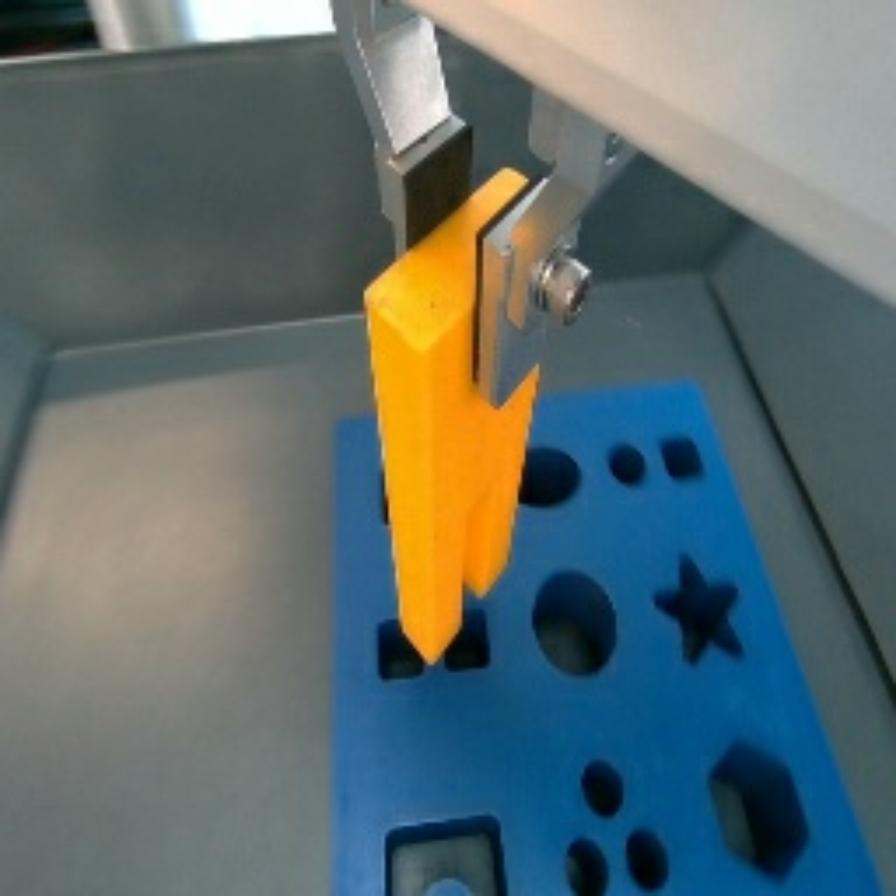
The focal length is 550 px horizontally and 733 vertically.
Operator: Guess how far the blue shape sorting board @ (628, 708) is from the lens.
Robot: 25.9 cm.
